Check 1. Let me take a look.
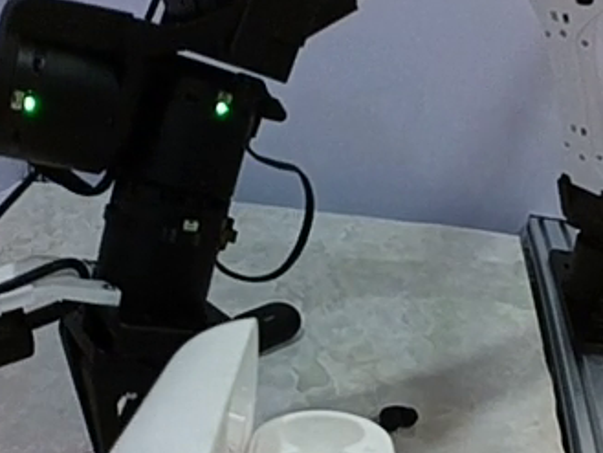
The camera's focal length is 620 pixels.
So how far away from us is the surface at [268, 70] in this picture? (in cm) around 25.3cm
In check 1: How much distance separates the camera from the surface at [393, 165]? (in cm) around 80.2cm
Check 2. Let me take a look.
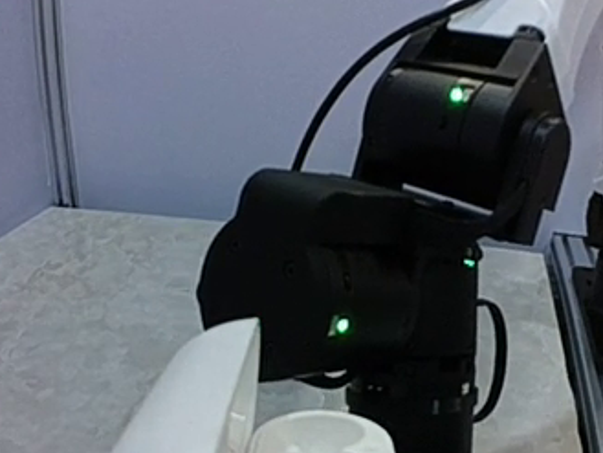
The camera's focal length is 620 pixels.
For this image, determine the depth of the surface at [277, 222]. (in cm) around 19.7cm
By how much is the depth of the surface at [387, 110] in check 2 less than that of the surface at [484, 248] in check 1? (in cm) 44.6cm
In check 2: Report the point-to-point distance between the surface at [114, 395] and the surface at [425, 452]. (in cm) around 31.7cm
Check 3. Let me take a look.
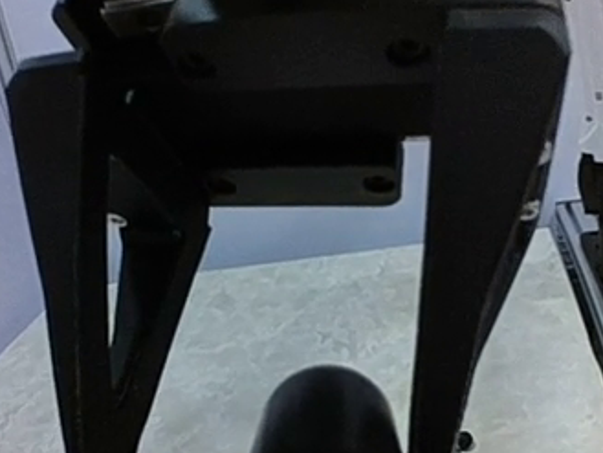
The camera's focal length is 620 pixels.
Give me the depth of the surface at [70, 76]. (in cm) around 10.7cm
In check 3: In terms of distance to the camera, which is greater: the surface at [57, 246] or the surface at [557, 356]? the surface at [557, 356]
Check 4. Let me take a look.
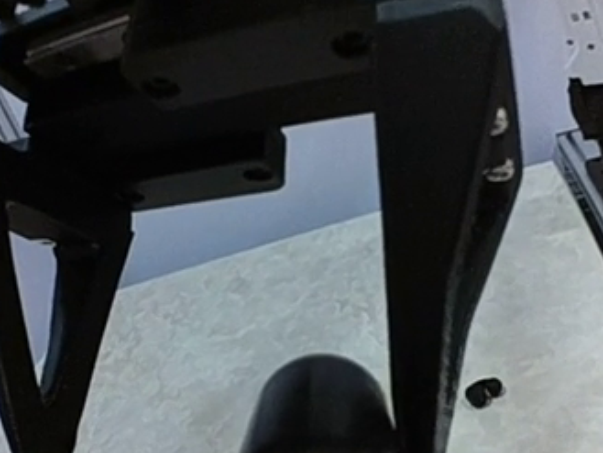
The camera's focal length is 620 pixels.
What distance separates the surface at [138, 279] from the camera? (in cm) around 97.3cm
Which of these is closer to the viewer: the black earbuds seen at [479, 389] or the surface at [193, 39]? the surface at [193, 39]
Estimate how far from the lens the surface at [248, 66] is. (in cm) around 11.2cm
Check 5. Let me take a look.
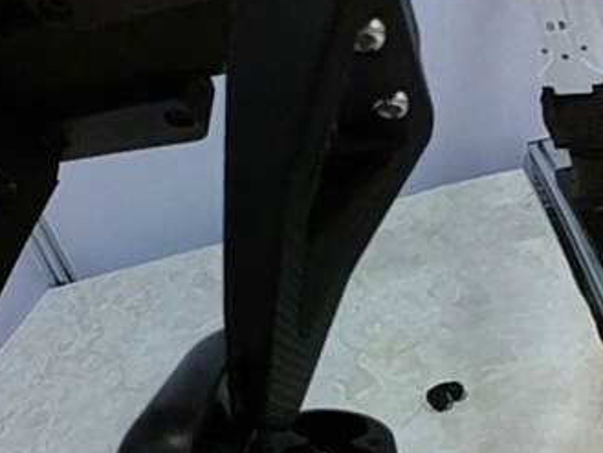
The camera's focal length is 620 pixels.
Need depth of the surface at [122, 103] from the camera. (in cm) around 14.7cm
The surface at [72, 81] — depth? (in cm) around 14.5cm
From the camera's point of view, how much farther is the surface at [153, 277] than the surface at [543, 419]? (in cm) around 42.7cm
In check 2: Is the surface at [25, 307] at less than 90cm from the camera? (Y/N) Y
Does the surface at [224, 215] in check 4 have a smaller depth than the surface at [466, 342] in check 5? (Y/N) N
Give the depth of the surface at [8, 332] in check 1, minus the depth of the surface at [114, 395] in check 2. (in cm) -23.9cm
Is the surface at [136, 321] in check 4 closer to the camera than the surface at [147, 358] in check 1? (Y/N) N
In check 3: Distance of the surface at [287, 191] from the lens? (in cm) around 15.2cm
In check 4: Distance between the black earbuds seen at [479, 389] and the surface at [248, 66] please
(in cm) around 36.7cm
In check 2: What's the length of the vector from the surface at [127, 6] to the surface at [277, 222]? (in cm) around 74.7cm
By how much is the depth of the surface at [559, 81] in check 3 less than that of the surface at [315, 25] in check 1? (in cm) 17.8cm
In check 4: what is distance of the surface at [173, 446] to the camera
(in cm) around 51.2cm
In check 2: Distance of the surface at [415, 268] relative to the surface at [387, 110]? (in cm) around 6.9cm
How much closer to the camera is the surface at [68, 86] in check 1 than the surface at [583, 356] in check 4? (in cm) 18.5cm
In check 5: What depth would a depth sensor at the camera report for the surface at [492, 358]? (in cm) around 44.5cm
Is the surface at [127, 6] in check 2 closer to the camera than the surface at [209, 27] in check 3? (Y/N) N
